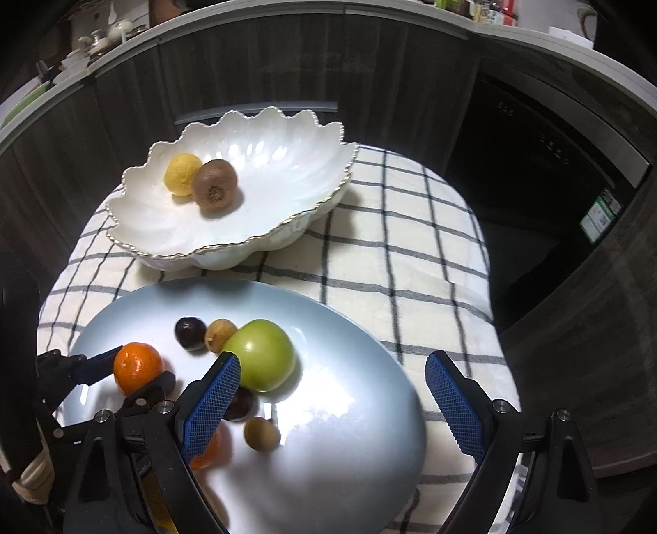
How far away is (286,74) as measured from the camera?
56.5cm

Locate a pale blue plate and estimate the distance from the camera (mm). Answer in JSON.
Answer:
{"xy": [361, 411], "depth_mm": 161}

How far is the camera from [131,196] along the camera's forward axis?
224 millimetres

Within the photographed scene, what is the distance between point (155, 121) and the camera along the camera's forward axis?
2.074 feet

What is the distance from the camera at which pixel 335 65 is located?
541 mm

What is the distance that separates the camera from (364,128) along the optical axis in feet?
2.370

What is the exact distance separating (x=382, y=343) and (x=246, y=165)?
298 mm

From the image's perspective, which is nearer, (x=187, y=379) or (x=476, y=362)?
(x=187, y=379)

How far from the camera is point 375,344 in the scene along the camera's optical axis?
0.564 feet

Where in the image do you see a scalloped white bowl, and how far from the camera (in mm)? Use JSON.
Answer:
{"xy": [288, 230], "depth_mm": 182}

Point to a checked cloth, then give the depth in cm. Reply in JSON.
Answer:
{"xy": [411, 255], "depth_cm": 25.0}

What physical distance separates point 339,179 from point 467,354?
0.197 metres

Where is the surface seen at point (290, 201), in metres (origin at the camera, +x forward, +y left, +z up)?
(0.275, 0.047, 0.092)

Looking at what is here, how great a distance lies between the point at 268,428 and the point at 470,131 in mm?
846

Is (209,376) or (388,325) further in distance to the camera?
(388,325)

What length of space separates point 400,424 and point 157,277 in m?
0.264

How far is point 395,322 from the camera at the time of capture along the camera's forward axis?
20.9cm

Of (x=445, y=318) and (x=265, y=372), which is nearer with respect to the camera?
(x=265, y=372)

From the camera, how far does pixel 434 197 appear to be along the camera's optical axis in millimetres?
307

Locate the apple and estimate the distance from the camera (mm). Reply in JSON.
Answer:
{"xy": [263, 353], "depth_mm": 141}

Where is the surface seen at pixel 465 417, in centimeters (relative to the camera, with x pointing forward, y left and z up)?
(7.0, -4.6, -4.6)
